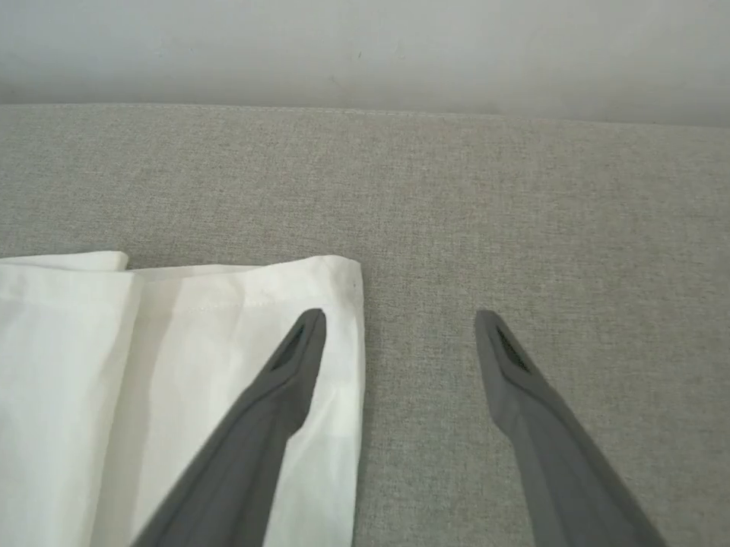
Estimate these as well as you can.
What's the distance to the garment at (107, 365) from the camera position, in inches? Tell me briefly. The z-distance from the camera to the garment at (107, 365) is 7.3 inches.
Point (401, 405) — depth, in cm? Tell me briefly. The estimated depth of point (401, 405) from the camera is 17.2 centimetres.
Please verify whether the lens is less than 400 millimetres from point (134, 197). Yes.
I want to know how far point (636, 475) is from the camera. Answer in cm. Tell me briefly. The estimated depth of point (636, 475) from the camera is 15.1 centimetres.
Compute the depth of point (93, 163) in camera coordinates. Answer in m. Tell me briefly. Point (93, 163) sits 0.244 metres from the camera.
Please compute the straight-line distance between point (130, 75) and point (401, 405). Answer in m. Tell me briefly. Measured point to point, point (130, 75) and point (401, 405) are 0.379 metres apart.
